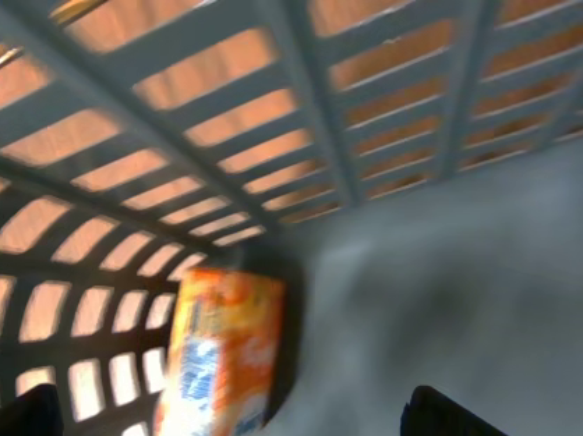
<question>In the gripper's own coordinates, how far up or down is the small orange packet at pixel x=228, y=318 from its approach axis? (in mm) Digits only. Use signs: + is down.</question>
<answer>31</answer>
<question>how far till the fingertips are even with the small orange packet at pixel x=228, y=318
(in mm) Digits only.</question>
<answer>79</answer>
